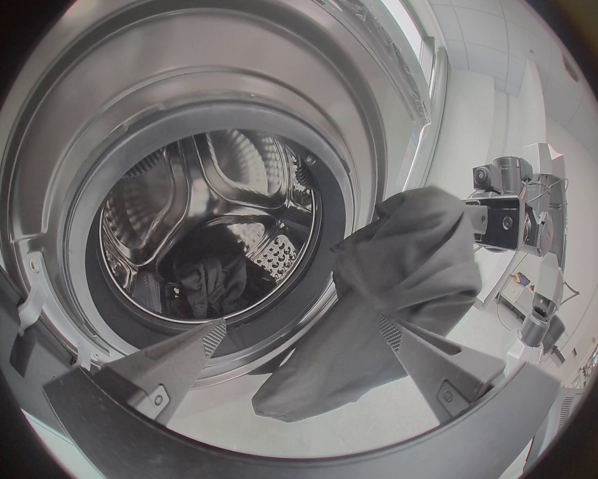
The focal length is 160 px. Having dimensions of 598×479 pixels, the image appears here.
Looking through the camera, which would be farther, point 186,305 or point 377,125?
point 186,305

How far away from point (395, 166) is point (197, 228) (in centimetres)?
43.1

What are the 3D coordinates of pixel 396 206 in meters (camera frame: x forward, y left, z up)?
(0.121, -0.081, 0.027)

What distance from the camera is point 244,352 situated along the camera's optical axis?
216 mm

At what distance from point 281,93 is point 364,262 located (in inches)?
5.38

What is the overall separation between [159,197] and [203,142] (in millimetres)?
150

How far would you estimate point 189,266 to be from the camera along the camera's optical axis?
270 mm

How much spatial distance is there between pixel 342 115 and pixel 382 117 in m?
0.059

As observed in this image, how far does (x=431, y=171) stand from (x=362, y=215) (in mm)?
2263

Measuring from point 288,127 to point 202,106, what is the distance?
0.186 ft

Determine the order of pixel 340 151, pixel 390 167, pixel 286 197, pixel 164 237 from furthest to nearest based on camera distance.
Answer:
pixel 286 197 → pixel 164 237 → pixel 390 167 → pixel 340 151

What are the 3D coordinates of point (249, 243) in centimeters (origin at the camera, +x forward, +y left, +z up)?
(50.6, 15.6, -1.1)

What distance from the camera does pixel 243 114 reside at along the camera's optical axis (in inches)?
3.04

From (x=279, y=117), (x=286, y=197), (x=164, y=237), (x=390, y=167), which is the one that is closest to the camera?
(x=279, y=117)

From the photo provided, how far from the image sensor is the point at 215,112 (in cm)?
6.8

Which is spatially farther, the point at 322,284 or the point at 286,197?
the point at 286,197

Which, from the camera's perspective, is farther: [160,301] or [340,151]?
[160,301]

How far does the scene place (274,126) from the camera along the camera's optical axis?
3.64 inches

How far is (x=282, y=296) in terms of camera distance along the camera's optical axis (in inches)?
12.11

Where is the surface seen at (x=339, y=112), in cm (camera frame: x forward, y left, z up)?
(12.2, -3.7, 11.6)

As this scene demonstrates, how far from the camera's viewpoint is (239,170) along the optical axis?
362 mm

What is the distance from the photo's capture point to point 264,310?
0.298 metres

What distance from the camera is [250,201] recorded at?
1.380 ft
